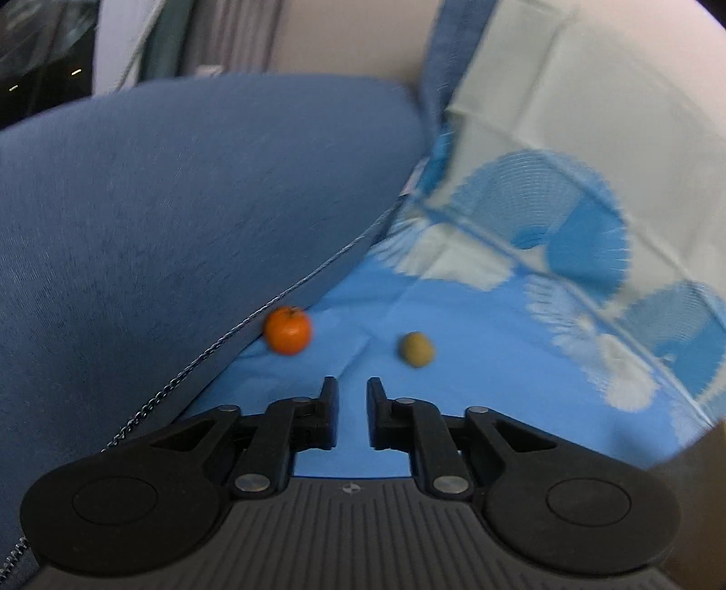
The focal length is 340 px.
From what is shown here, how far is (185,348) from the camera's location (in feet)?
0.57

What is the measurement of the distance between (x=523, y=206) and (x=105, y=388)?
461mm

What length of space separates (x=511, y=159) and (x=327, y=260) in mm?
275

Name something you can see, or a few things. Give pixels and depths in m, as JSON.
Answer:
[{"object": "small olive-green fruit", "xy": [415, 348], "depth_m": 0.272}, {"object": "dark blue cushion", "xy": [182, 204], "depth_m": 0.137}, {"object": "small orange fruit", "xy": [288, 336], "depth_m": 0.252}]

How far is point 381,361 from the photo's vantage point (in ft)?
0.92

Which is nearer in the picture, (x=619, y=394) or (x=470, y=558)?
(x=470, y=558)

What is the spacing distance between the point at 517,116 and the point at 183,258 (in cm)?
40.9

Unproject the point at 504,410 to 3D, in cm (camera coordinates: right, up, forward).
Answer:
(13.6, -9.6, 27.3)

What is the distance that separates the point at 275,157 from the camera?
186mm

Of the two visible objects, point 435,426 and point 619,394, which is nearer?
point 435,426

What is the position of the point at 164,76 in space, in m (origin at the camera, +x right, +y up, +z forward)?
(-0.357, 0.426, 0.452)

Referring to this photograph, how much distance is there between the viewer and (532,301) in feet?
1.31

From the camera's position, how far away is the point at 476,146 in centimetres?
37.8

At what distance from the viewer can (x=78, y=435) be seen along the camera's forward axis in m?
0.11

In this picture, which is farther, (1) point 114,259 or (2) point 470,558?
(1) point 114,259

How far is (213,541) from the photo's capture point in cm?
4.2

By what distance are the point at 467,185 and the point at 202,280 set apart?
36.3cm

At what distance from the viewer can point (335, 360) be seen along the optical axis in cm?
27.0
